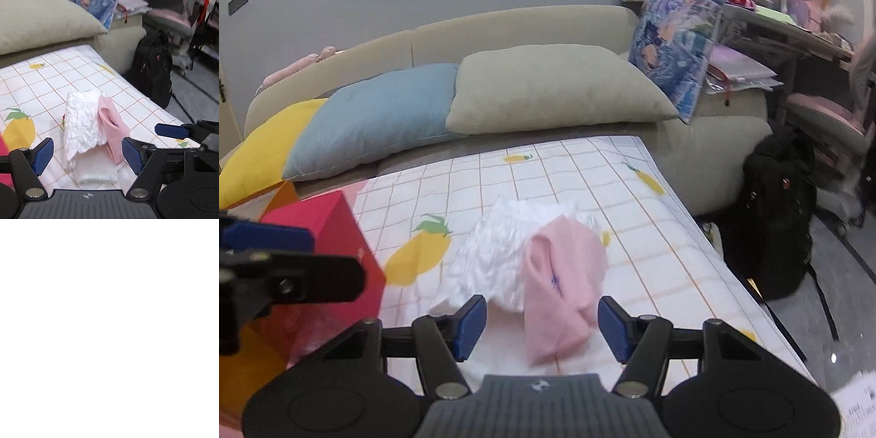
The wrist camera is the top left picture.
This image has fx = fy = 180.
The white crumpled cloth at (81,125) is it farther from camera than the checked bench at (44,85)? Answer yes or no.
no

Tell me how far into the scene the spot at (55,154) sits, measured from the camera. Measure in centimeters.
Approximately 30.4cm.

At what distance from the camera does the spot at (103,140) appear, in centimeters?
30.5cm.

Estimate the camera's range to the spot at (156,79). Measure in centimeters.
About 89.2cm.

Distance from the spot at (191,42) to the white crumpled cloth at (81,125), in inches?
approx 59.0in

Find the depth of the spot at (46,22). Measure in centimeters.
Looks like 50.8cm.

